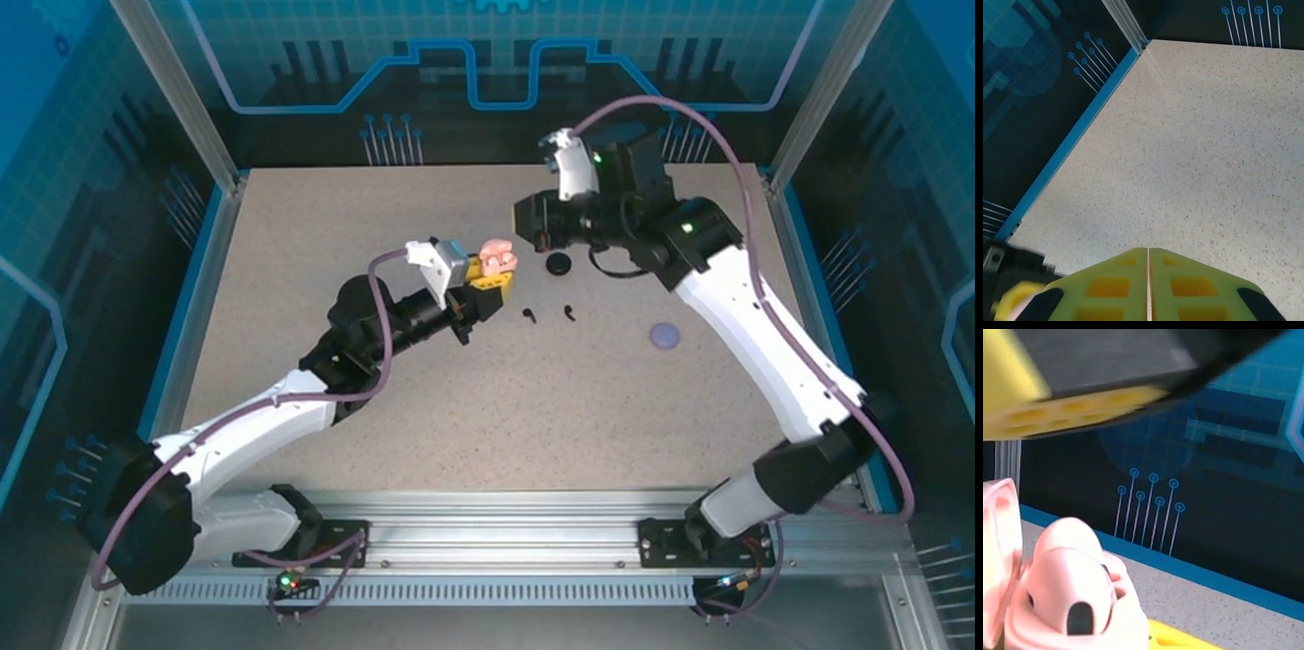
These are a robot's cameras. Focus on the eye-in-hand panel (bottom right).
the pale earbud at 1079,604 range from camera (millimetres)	54
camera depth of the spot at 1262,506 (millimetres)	705
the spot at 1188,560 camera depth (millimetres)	785
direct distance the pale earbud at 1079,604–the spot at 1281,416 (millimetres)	646
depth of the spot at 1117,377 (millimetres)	87
